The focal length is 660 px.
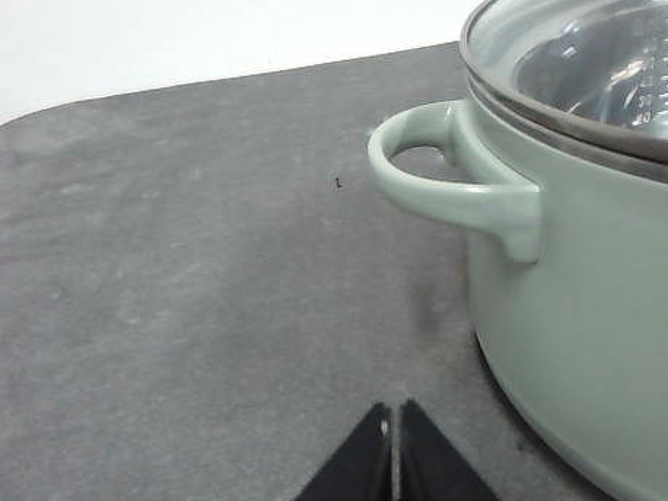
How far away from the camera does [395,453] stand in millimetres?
108

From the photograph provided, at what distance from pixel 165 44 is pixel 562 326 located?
641 mm

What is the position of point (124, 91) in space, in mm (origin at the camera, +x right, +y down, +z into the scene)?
(-226, -174, 755)

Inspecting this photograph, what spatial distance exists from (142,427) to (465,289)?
0.171 meters

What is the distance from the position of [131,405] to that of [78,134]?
424 millimetres

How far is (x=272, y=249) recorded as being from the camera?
1.383 feet

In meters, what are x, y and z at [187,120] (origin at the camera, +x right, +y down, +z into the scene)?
(-0.139, -0.125, 0.658)

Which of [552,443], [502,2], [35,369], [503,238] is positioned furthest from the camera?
[35,369]

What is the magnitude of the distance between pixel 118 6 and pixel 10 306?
40.6cm

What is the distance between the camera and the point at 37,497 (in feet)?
0.949

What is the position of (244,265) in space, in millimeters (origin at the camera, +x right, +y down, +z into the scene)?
(-54, 9, 412)

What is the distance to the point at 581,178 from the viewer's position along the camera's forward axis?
15.8 centimetres

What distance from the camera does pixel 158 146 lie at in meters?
0.611

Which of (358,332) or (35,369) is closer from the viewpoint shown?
(358,332)

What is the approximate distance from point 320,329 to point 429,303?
0.059 metres

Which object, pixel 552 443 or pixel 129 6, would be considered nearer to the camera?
pixel 552 443

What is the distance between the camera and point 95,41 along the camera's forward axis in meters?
0.728

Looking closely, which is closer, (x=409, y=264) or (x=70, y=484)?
(x=70, y=484)

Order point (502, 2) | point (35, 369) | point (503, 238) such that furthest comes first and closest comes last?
point (35, 369)
point (502, 2)
point (503, 238)

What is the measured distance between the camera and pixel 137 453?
29.8cm

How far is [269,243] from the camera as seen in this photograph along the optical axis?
16.84 inches

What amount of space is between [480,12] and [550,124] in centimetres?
9.9

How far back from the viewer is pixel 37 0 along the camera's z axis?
706mm
